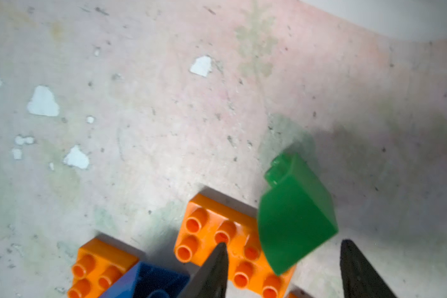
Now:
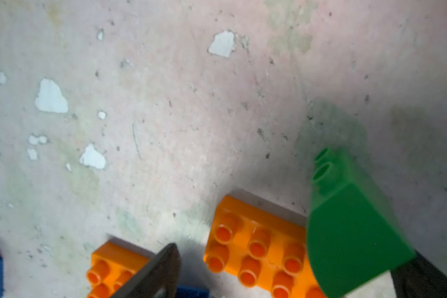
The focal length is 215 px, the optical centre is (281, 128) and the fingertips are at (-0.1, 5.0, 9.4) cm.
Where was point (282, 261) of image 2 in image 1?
[243, 251]
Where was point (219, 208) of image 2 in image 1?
[191, 204]
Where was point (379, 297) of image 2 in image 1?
[328, 286]
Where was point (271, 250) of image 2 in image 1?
[235, 241]
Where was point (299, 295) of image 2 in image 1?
[257, 282]
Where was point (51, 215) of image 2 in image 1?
[27, 214]
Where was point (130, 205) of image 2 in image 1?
[108, 204]
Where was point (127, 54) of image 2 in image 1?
[119, 68]
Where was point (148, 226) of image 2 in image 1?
[124, 223]
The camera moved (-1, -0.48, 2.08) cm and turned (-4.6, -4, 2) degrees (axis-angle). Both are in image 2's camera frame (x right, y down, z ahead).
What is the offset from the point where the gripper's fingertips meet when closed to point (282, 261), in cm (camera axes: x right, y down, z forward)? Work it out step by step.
In image 1: (243, 251)
Lens distortion: small
Corrected for the turn = (243, 251) rotated by (4.6, 4, -2) degrees = (263, 229)
Parallax in y = 229 − 261 = -32 px
Pixels from centre = 229 − 128 = 101 px
Depth = (focal length × move down − pixels from centre × move ahead) ÷ parallax = (215 × (-0.48) − 101 × 2.08) ÷ (-32) = (-103.2 − 210.08) ÷ (-32) = -313.28 ÷ (-32) = 9.8 cm
Right of the camera ≈ 0.0 cm
Down from the camera ≈ 5.7 cm
Offset = (right, down, depth) − fingertips = (0.0, 5.7, 9.8) − (-0.1, 5.0, 9.4) = (0.1, 0.7, 0.4) cm
Between the fingers? yes
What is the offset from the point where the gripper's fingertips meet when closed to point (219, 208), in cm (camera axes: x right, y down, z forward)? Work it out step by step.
In image 1: (191, 204)
Lens distortion: small
Corrected for the turn = (191, 204) rotated by (4.6, 4, -2) degrees = (212, 186)
Parallax in y = 186 − 208 = -22 px
Pixels from centre = 186 − 128 = 58 px
Depth = (focal length × move down − pixels from centre × move ahead) ÷ parallax = (215 × (-0.48) − 58 × 2.08) ÷ (-22) = (-103.2 − 120.64) ÷ (-22) = -223.84 ÷ (-22) = 10.2 cm
Right of the camera ≈ -3.0 cm
Down from the camera ≈ 3.6 cm
Offset = (right, down, depth) − fingertips = (-3.0, 3.6, 10.2) − (-0.1, 5.0, 9.4) = (-2.9, -1.4, 0.8) cm
Between the fingers? maybe
